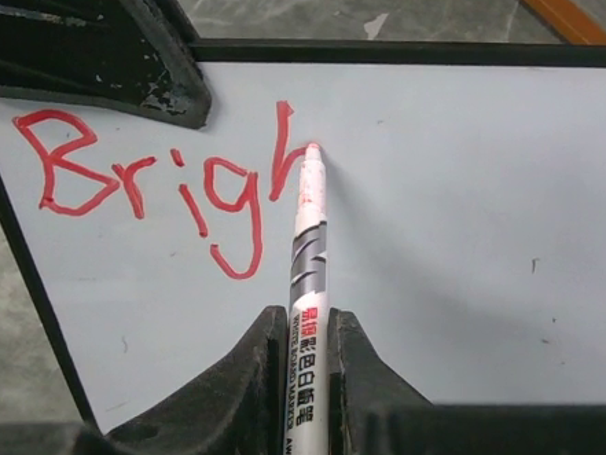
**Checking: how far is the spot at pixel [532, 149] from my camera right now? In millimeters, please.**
approx. 190 millimeters

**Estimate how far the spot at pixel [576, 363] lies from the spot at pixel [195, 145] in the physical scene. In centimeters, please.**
approx. 19.3 centimeters

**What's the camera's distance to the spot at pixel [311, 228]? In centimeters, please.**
approx. 16.2 centimeters

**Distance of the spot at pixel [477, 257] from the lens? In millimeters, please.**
approx. 219 millimeters

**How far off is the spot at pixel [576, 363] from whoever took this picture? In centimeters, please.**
approx. 26.0 centimeters

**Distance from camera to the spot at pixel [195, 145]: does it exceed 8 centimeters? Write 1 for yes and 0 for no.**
1

